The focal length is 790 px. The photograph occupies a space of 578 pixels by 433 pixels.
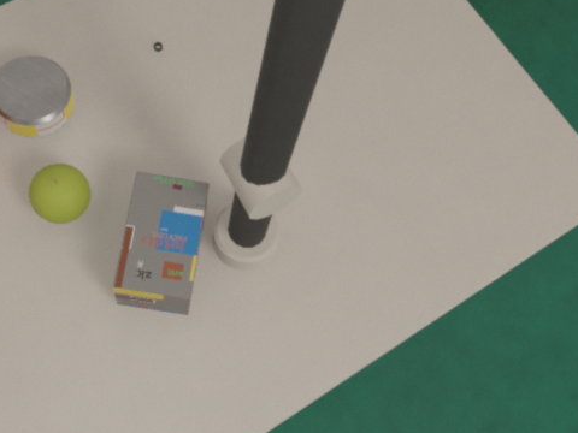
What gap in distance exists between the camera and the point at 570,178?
917 mm

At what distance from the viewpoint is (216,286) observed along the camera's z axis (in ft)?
2.653

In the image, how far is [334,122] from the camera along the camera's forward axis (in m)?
0.901

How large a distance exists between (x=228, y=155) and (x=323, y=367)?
10.06 inches

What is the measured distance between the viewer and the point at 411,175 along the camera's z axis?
89.0 centimetres

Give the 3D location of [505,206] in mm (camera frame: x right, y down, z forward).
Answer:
(242, -11, 892)

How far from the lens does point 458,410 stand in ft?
4.921

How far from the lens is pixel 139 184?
2.536ft

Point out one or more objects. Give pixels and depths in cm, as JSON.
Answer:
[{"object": "box", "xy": [160, 243], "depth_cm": 75.3}, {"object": "can", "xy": [31, 95], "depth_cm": 82.2}]

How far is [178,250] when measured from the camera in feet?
2.471

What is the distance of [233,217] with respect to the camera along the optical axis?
747 mm

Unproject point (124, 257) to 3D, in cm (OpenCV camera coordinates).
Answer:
(-15.7, 4.0, 74.3)
